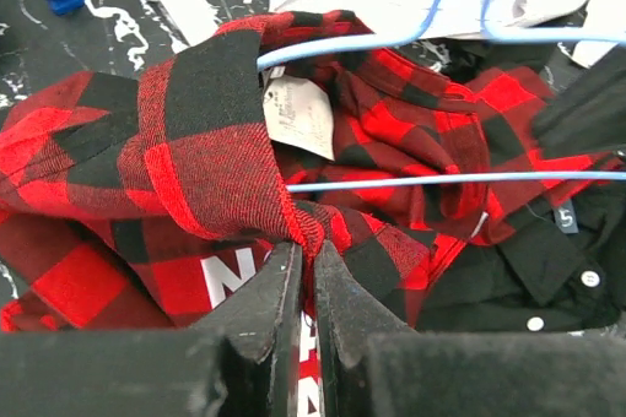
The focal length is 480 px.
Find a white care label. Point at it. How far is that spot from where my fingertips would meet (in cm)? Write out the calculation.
Where the fingertips would meet: pixel (308, 248), depth ≈ 14.9 cm
White care label: pixel (300, 117), depth ≈ 29.5 cm
Ahead = object depth - fingertip depth = 29.5 - 14.9 = 14.6 cm
Right of the fingertips ≈ -0.7 cm
Down from the fingertips ≈ -6.2 cm
Total distance = √(ahead² + right² + down²) = √(14.6² + (-0.7)² + (-6.2)²) = 15.9 cm
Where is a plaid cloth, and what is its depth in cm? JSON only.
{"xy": [106, 184], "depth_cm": 16.7}
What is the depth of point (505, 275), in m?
0.374
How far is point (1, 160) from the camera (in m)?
0.186
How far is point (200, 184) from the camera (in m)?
0.138
